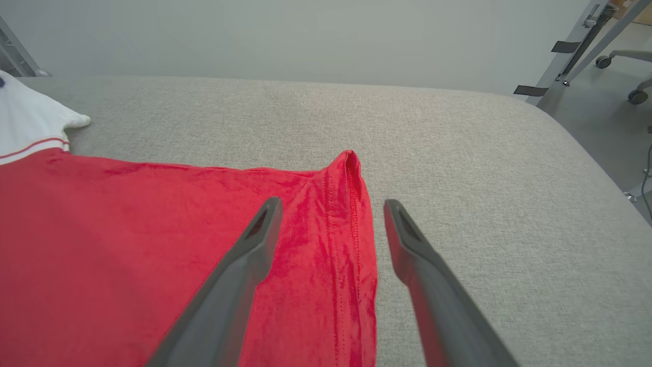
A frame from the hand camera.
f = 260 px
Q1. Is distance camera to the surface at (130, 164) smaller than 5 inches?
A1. no

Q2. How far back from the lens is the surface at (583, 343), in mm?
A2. The depth is 151 millimeters.

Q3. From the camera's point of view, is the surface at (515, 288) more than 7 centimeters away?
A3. yes

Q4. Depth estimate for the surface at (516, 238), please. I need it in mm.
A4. About 193 millimeters from the camera.

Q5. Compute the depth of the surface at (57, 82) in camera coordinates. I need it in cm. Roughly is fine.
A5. 31 centimeters from the camera.

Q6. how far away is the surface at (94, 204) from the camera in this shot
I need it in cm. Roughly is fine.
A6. About 18 centimeters from the camera.

